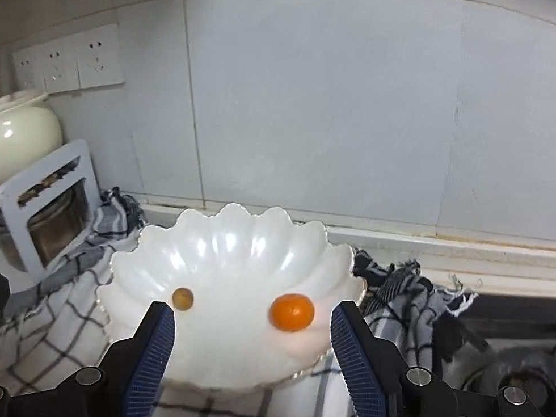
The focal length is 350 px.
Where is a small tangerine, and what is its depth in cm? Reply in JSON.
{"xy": [291, 313], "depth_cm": 35.1}
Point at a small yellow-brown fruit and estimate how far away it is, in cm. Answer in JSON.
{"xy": [182, 299], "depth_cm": 39.1}
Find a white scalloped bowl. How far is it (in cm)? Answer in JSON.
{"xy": [236, 244], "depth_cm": 47.2}
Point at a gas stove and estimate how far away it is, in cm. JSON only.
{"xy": [531, 369], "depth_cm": 23.3}
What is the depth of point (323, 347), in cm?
31.7
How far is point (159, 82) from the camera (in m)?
0.445
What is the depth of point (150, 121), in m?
0.481
